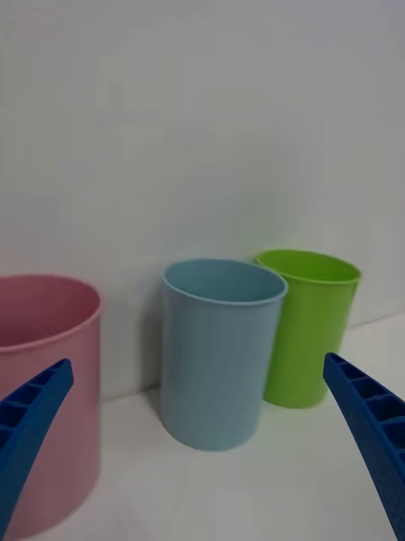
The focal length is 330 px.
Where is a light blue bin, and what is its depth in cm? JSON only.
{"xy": [218, 352], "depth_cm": 38.7}
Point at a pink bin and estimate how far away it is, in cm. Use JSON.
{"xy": [74, 423], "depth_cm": 31.9}
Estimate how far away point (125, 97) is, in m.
0.391
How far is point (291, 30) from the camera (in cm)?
46.6
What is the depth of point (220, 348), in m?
0.385
